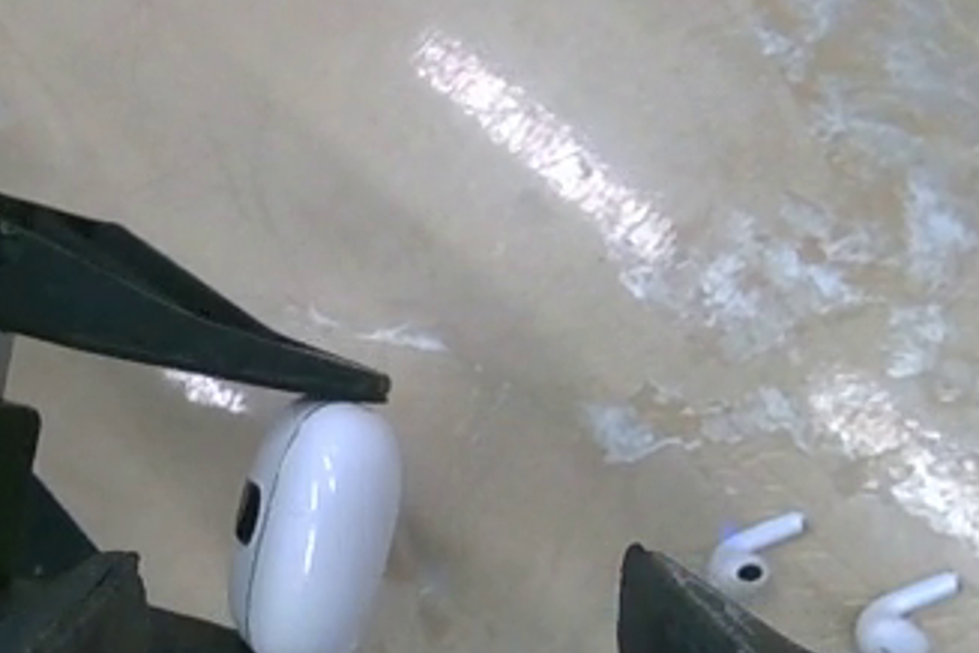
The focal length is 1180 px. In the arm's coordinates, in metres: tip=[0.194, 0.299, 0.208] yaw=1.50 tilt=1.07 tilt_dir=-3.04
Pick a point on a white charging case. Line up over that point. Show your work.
White charging case: at (315, 525)
Going straight down, the gripper lands at: (591, 604)
Gap right in the picture ≈ -0.032 m
Gap up in the picture ≈ 0.012 m
Picture right, in the arm's axes = (cos(yaw), sin(yaw)) = (cos(1.50), sin(1.50)) = (0.071, 0.997)
Picture up, in the arm's axes = (-sin(yaw), cos(yaw)) = (-0.997, 0.071)
Move = gap right * picture right + gap up * picture up = -0.032 * (0.071, 0.997) + 0.012 * (-0.997, 0.071) = (-0.014, -0.031) m
Target = tip + move = (0.194, 0.299) + (-0.014, -0.031) = (0.180, 0.268) m
Distance to move = sqrt((-0.014)^2 + (-0.031)^2) = 0.034 m
Lined up already (within 0.02 m)? 0.034 >= 0.02, so no
